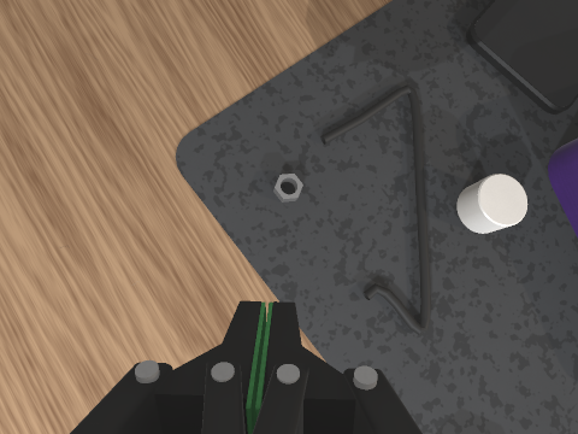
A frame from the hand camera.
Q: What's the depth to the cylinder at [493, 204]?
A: 0.229 m
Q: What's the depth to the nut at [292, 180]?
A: 0.234 m
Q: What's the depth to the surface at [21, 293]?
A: 0.209 m
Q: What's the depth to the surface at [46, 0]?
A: 0.240 m
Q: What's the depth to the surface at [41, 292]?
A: 0.210 m
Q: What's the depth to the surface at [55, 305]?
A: 0.210 m
